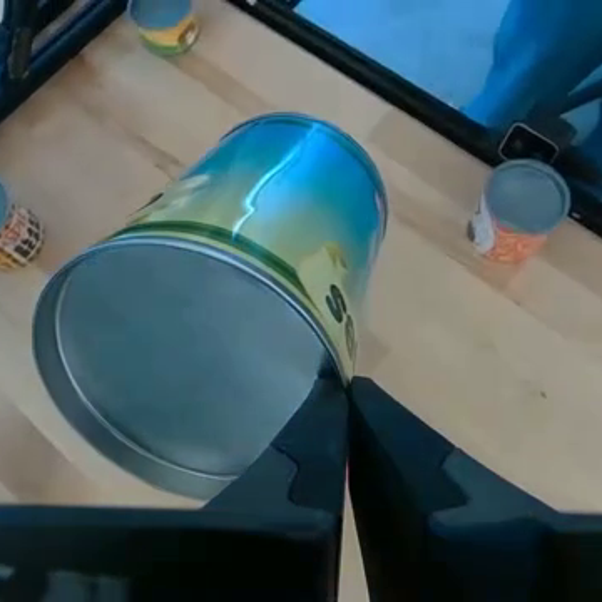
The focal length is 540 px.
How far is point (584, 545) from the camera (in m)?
0.04
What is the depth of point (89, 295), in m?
0.11
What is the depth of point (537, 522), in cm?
3.8
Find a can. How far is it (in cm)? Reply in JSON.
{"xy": [198, 315], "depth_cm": 11.5}
